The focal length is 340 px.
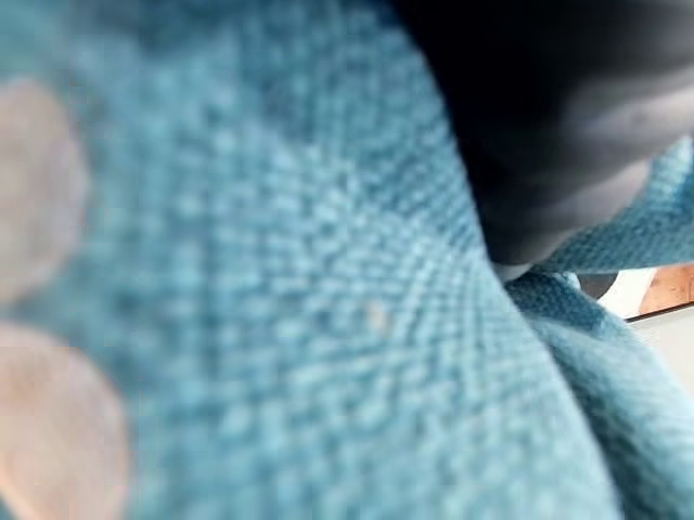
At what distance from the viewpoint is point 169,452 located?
38 mm

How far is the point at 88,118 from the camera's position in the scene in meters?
0.041

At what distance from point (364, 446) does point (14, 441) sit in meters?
0.043

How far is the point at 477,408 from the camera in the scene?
0.050 m

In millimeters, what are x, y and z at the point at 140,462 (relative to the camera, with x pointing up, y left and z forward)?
(-20, 24, 38)

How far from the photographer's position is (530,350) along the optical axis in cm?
6.0

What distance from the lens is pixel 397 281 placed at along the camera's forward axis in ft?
0.167

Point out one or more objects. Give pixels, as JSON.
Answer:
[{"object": "teal weave", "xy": [271, 325]}, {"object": "dark cover", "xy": [564, 108]}]

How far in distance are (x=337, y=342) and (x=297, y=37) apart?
0.041 meters

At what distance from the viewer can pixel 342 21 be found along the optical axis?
0.046 m

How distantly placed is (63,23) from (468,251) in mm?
64

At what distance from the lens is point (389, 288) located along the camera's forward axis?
0.050 metres

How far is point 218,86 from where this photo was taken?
43 mm

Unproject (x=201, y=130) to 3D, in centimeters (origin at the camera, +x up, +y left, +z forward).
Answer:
(1.9, 1.9, 4.2)

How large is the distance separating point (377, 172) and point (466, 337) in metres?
0.029
